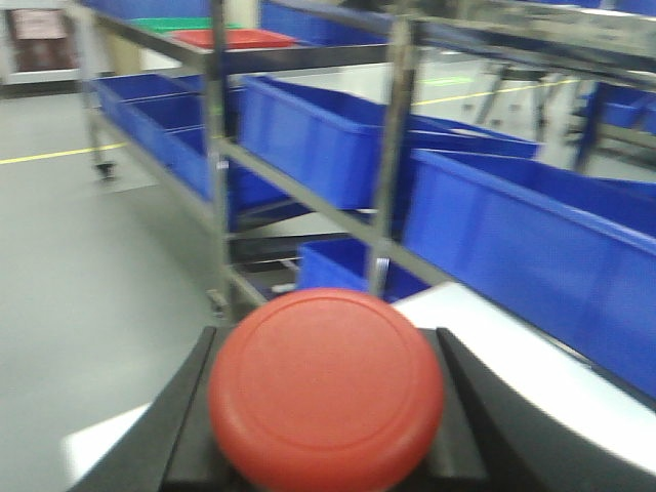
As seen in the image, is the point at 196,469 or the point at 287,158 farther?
the point at 287,158

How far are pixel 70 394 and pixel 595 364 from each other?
1.357 meters

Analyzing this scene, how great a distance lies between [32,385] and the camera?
145.8 centimetres

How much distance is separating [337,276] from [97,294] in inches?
40.27

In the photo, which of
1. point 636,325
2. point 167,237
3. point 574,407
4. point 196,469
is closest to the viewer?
point 196,469

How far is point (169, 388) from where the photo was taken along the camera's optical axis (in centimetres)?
9.6

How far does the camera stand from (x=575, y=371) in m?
0.543

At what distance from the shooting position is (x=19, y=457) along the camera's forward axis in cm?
125.3

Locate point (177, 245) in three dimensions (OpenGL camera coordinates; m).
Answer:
(-0.637, -0.065, -2.179)

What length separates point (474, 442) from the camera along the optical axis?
86 mm

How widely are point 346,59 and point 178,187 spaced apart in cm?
72.6

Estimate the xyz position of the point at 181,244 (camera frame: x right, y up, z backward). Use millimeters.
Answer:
(-623, -61, -2189)

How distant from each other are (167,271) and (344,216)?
1.227 metres

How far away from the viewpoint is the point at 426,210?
2.693ft

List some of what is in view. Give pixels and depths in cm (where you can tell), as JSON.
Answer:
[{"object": "red tray", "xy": [234, 38]}, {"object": "red button", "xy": [326, 387], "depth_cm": 8.1}, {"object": "green tray", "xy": [169, 23], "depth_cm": 179.5}]

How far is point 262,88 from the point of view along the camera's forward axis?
1.127m

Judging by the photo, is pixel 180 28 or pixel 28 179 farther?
pixel 28 179

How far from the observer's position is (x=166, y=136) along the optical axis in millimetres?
1830
